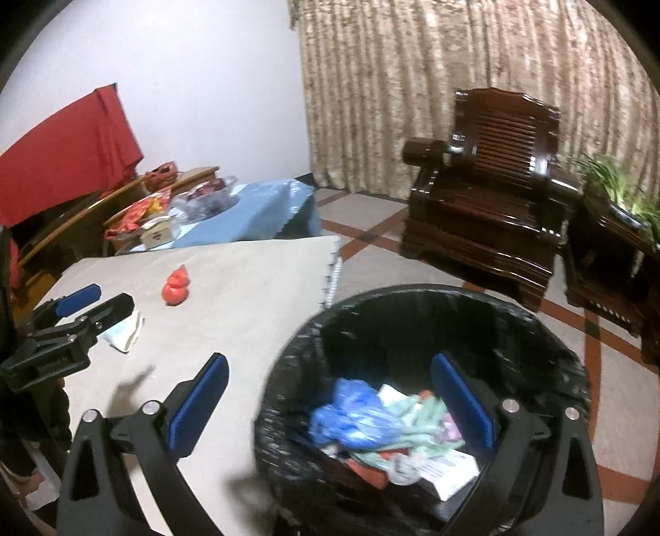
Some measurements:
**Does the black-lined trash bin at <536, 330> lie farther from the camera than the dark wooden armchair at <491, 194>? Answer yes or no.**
no

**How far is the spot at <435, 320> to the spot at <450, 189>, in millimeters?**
1126

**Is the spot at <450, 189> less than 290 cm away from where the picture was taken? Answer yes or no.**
yes

